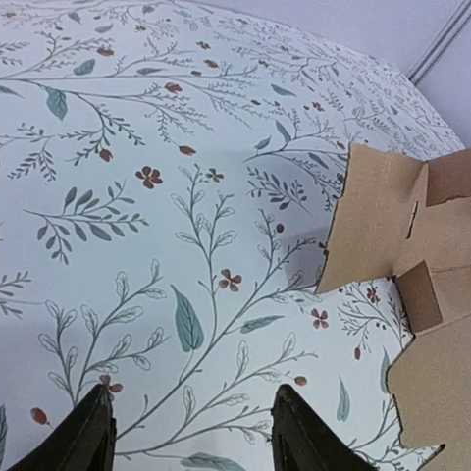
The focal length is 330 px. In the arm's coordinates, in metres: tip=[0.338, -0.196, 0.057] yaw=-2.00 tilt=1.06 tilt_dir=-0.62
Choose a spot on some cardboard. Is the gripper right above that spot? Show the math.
Cardboard: pixel (425, 223)
Going straight down, the gripper lands at: (155, 410)
Error right in the image: about 0.188 m
Error up in the image: about 0.115 m
Image right, in the arm's axes = (cos(yaw), sin(yaw)) = (cos(-2.00), sin(-2.00)) = (-0.416, -0.909)
Image up, in the arm's axes = (-sin(yaw), cos(yaw)) = (0.909, -0.416)
Move = error right * image right + error up * image up = 0.188 * (-0.416, -0.909) + 0.115 * (0.909, -0.416) = (0.026, -0.219) m
Goal = tip + move = (0.338, -0.196) + (0.026, -0.219) = (0.364, -0.415) m
Length of the move = sqrt(0.026^2 + (-0.219)^2) = 0.221 m
Lined up (within 0.02 m)? 0.221 >= 0.02, so no
